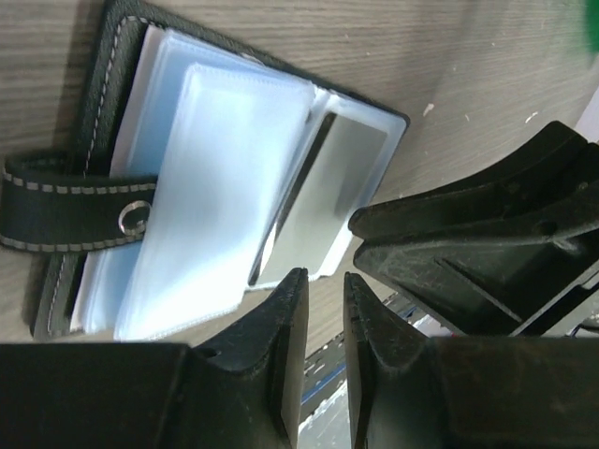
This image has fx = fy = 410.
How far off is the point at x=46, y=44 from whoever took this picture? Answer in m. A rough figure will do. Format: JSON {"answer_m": 0.09}
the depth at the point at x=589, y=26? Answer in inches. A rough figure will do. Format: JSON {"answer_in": 15}
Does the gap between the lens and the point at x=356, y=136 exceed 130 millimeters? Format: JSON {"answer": true}
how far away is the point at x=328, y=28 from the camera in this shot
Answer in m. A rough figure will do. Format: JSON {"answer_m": 0.15}
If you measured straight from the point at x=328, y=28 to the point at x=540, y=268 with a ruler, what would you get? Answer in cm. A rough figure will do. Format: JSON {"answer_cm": 14}
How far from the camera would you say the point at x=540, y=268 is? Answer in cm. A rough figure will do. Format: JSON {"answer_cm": 17}
